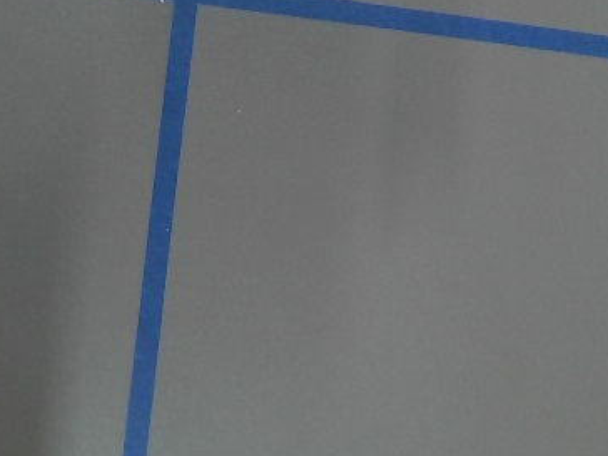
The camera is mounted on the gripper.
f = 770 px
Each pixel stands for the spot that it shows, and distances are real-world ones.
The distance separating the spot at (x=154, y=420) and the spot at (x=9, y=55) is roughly 0.167 metres.
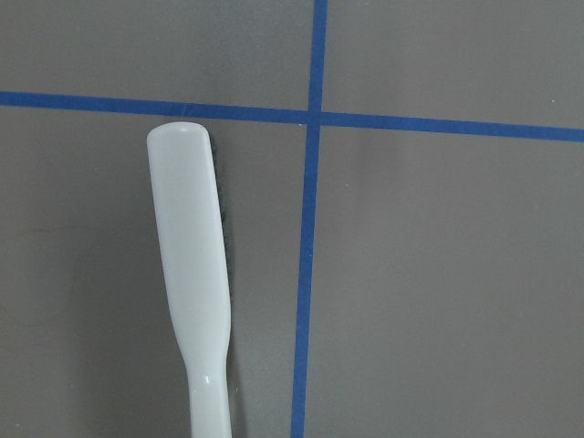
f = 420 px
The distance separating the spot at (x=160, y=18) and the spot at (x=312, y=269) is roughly 0.215 metres.
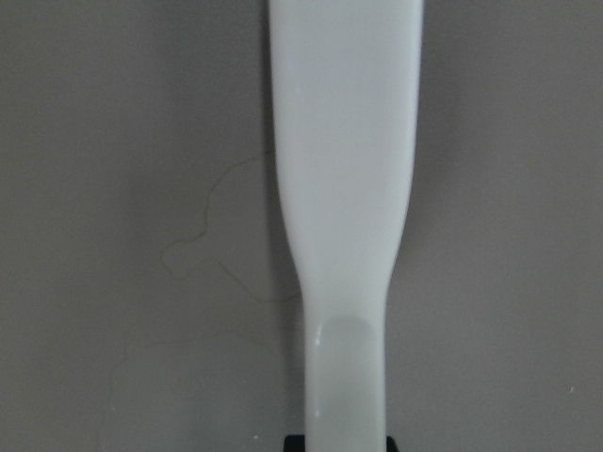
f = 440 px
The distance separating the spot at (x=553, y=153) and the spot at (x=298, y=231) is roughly 0.127 metres.
